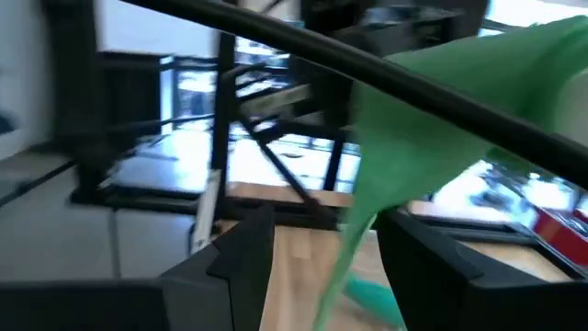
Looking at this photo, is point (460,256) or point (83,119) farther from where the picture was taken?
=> Point (83,119)
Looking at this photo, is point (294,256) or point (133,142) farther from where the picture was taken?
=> Point (133,142)
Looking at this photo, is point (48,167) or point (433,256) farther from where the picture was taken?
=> Point (48,167)
